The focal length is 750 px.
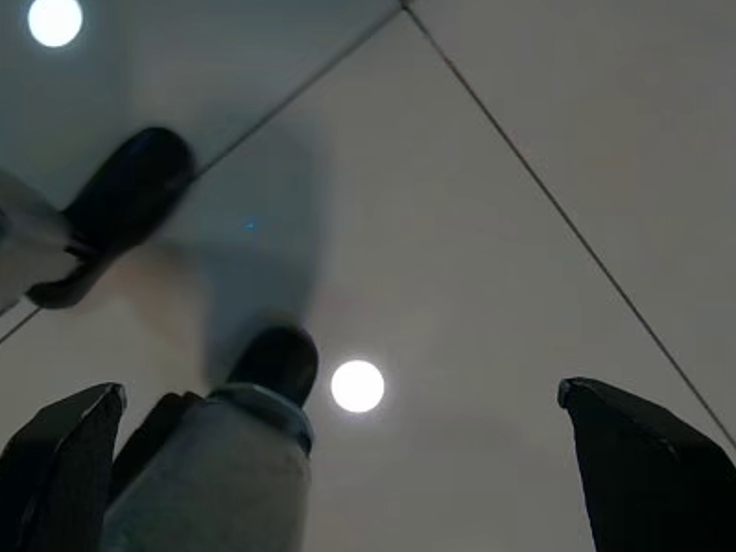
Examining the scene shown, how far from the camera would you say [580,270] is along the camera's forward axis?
65.4cm

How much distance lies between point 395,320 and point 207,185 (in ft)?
0.660

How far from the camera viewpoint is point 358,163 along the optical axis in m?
0.633

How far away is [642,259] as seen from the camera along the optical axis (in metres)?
0.661

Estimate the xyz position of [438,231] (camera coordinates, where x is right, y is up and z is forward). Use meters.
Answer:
(0.057, 0.038, 0.639)

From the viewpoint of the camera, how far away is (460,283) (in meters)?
0.653

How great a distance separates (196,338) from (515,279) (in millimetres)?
284

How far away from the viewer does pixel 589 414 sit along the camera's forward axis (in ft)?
0.351

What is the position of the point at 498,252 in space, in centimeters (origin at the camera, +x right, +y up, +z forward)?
(11.0, 2.1, 65.6)

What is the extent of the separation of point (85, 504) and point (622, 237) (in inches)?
24.68

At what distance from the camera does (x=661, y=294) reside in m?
0.661

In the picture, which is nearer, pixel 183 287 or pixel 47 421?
pixel 47 421

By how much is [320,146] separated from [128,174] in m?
0.162

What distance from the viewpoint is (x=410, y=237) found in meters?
0.638

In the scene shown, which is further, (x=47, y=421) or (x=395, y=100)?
(x=395, y=100)

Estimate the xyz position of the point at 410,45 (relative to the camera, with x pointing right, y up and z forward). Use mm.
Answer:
(34, 193, 632)

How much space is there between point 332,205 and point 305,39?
0.144 m

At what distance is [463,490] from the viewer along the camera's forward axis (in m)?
0.666

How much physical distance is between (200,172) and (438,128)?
0.682 ft

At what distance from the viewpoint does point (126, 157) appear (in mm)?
605
